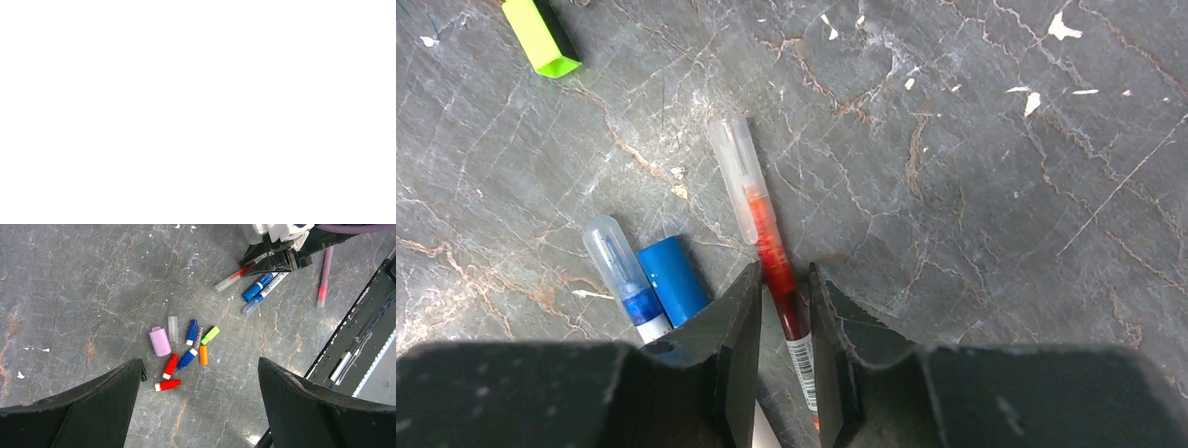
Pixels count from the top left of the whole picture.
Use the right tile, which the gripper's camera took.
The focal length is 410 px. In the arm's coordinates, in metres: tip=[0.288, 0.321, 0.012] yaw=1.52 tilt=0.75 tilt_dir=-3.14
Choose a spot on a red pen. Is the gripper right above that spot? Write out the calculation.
Red pen: pixel (764, 237)
Spot straight below the gripper: (785, 269)
Offset right in the picture: about -0.008 m
Offset up in the picture: about 0.013 m
Picture right, in the arm's axes = (cos(yaw), sin(yaw)) = (cos(1.52), sin(1.52)) = (0.051, 0.999)
Picture up, in the arm's axes = (-sin(yaw), cos(yaw)) = (-0.999, 0.051)
Move = offset right * picture right + offset up * picture up = -0.008 * (0.051, 0.999) + 0.013 * (-0.999, 0.051) = (-0.013, -0.007) m
Target = tip + move = (0.288, 0.321) + (-0.013, -0.007) = (0.275, 0.314) m
Distance to move = sqrt((-0.013)^2 + (-0.007)^2) = 0.015 m
Lined up (within 0.02 m)? 0.015 < 0.02, so yes
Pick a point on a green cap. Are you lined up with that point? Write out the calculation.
Green cap: pixel (541, 37)
Spot straight below the gripper: (785, 269)
Offset right in the picture: about -0.082 m
Offset up in the picture: about 0.082 m
Picture right, in the arm's axes = (cos(yaw), sin(yaw)) = (cos(1.52), sin(1.52)) = (0.051, 0.999)
Picture up, in the arm's axes = (-sin(yaw), cos(yaw)) = (-0.999, 0.051)
Move = offset right * picture right + offset up * picture up = -0.082 * (0.051, 0.999) + 0.082 * (-0.999, 0.051) = (-0.086, -0.078) m
Target = tip + move = (0.288, 0.321) + (-0.086, -0.078) = (0.202, 0.243) m
Distance to move = sqrt((-0.086)^2 + (-0.078)^2) = 0.116 m
Lined up (within 0.02 m)? 0.116 >= 0.02, so no
